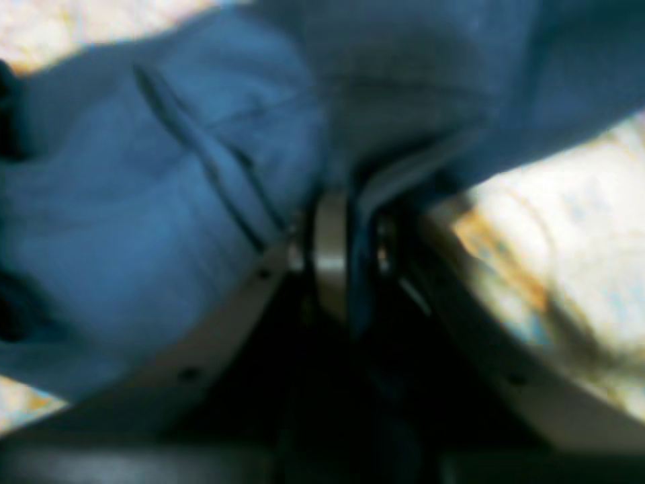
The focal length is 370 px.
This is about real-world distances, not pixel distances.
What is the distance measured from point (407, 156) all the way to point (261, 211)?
5.0 centimetres

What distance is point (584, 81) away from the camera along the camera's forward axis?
9.5cm

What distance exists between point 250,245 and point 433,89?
0.250 feet

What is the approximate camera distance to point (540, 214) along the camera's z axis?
0.373ft

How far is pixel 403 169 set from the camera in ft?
0.35

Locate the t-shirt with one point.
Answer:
(120, 201)

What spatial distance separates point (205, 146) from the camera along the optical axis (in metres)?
0.13

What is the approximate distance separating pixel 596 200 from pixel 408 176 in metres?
0.06

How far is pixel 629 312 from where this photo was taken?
10.6 cm

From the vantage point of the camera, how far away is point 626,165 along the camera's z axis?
10.2 cm

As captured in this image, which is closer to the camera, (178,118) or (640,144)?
(640,144)

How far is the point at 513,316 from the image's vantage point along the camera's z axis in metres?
0.12

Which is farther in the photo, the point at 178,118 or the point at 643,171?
the point at 178,118

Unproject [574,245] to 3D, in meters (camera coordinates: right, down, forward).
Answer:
(0.080, 0.001, 0.110)

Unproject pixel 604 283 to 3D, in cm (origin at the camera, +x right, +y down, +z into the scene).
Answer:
(8.8, 1.3, 10.8)

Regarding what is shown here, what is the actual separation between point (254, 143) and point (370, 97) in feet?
0.13

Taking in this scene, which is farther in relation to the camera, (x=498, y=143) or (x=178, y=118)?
(x=178, y=118)

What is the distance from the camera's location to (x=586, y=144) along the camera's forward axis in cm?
10.2
